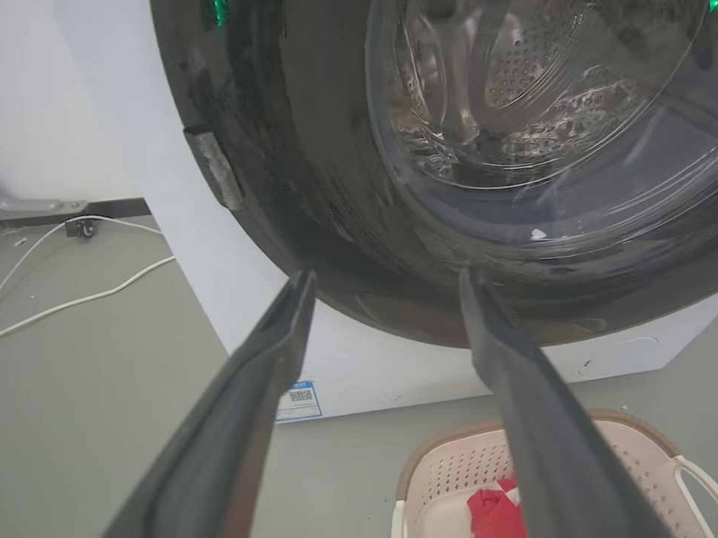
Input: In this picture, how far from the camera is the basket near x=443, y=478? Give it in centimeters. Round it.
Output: approx. 44 cm
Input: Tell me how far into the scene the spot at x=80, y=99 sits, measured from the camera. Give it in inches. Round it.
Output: approx. 31 in
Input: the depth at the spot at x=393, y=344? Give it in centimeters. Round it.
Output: approx. 42 cm
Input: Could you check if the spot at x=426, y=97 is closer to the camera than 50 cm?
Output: yep
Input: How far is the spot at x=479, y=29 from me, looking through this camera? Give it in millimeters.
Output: approx. 234 mm
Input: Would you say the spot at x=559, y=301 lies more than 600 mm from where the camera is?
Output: nope
